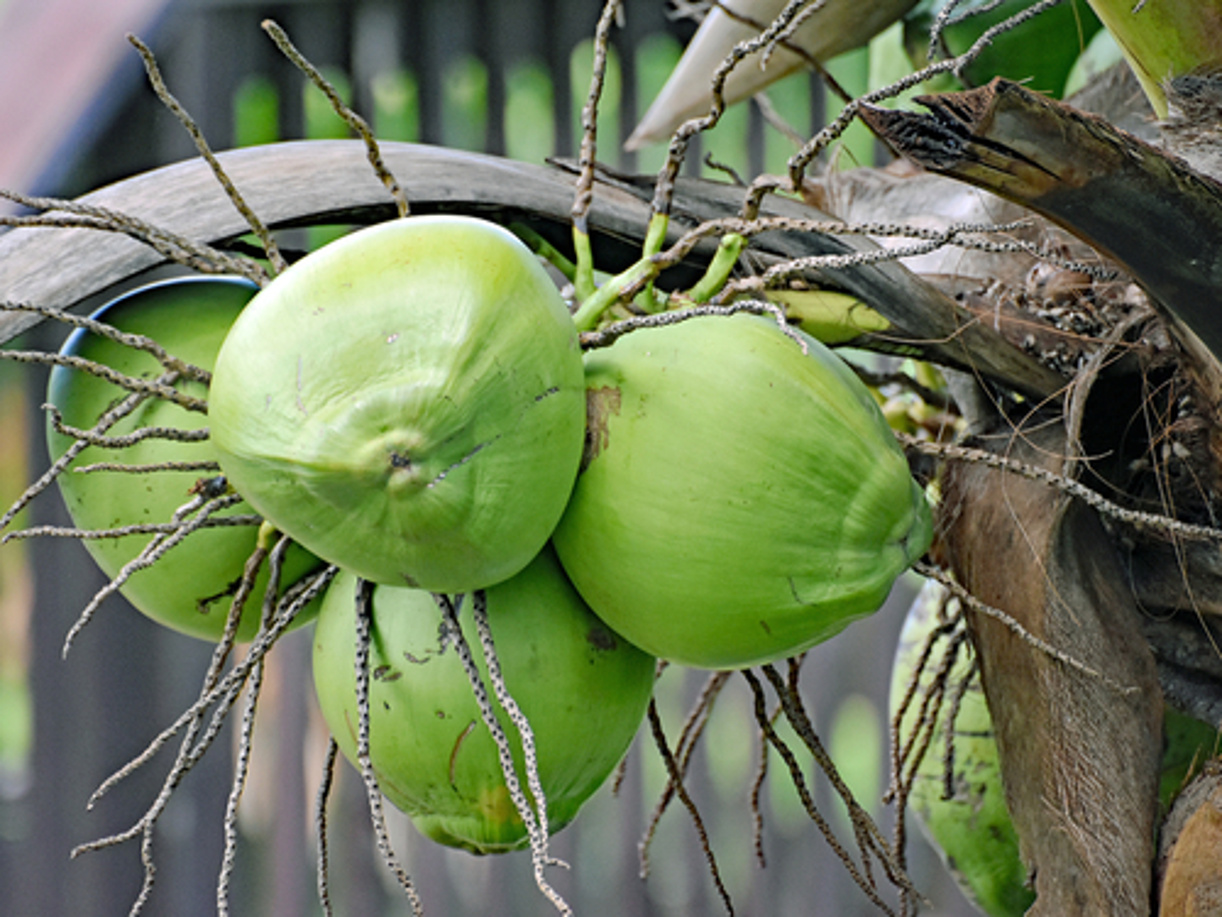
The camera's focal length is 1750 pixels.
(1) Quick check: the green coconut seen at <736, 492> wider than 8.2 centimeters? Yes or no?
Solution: Yes.
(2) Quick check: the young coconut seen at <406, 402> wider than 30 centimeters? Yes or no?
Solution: No.
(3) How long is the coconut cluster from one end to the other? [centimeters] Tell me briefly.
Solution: Approximately 45.0 centimeters.
